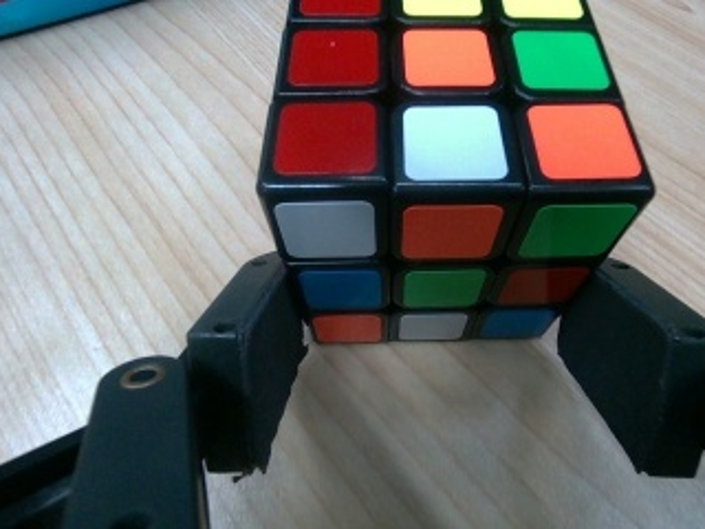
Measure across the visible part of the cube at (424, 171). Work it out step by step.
Physical size ≈ 5.2 cm
Edges: (258, 171), (648, 171)
Size in pixels = 648 - 258 = 390 px
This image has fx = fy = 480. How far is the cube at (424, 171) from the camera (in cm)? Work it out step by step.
Distance from the camera = focal length × physical size / size in pixels = 480 × 5.2 / 390 = 6.4 cm
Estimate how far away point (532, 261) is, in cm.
7.5
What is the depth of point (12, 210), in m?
0.131
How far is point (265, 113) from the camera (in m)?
0.150
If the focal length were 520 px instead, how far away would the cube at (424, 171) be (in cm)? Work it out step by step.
Distance from the camera = focal length × physical size / size in pixels = 520 × 5.2 / 390 = 6.9 cm
